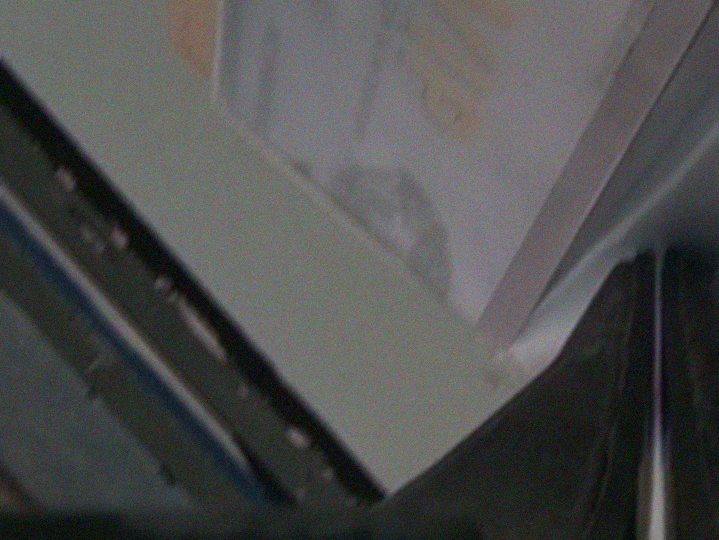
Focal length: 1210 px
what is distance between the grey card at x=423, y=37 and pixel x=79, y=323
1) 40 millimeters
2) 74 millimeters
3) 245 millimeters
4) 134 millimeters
3)
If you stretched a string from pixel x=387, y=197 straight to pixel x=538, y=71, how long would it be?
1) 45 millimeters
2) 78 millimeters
1)
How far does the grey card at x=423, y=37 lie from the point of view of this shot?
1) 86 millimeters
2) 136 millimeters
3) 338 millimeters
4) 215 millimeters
2)
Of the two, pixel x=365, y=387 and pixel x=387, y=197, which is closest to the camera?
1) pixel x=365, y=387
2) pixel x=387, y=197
2)
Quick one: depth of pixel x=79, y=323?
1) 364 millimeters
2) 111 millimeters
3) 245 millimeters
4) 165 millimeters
1)
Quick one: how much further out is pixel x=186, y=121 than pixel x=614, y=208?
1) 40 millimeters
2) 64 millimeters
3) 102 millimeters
3)
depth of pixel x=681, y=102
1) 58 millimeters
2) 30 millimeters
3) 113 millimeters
3)
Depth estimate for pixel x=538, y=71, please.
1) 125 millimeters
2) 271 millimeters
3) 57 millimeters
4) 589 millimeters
1)
